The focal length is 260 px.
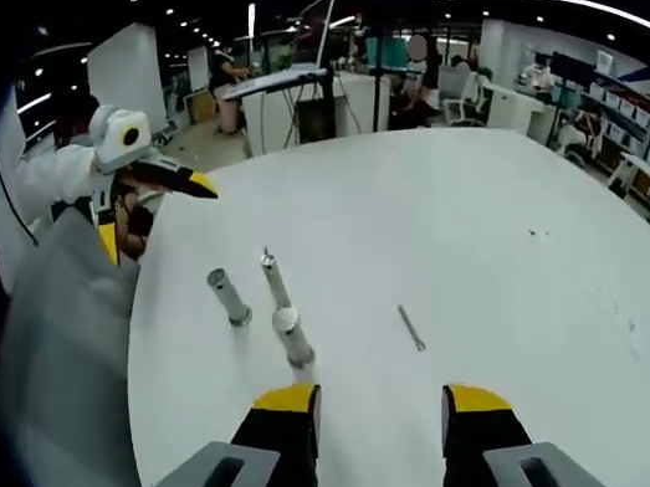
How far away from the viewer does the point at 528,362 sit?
17.7 cm

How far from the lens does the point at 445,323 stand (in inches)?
8.98

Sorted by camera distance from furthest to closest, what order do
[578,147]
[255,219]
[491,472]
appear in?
[578,147], [255,219], [491,472]

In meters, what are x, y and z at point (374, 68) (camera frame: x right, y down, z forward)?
(0.287, -1.237, 1.544)

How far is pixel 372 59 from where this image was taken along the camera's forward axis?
1.57 m

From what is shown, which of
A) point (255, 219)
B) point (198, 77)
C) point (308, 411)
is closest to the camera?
point (308, 411)

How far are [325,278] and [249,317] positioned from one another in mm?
93

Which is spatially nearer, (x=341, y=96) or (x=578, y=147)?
(x=341, y=96)

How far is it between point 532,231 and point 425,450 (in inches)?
14.03

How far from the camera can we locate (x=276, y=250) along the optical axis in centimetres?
33.6

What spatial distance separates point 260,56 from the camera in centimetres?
373.4

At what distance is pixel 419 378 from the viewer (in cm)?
19.2

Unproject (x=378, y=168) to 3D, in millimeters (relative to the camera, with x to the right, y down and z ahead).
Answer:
(99, -147, 492)

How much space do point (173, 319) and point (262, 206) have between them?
0.742 ft

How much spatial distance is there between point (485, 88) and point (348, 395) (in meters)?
3.74

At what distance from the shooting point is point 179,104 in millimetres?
3908

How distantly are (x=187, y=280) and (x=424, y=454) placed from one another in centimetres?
32.7

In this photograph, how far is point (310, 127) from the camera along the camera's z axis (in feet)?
6.65

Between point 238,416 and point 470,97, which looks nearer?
point 238,416

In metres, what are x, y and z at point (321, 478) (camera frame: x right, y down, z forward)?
(-0.012, 0.171, 0.138)

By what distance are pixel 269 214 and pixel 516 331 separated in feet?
1.20

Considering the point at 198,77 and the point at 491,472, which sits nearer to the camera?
the point at 491,472

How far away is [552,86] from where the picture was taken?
223.4 cm
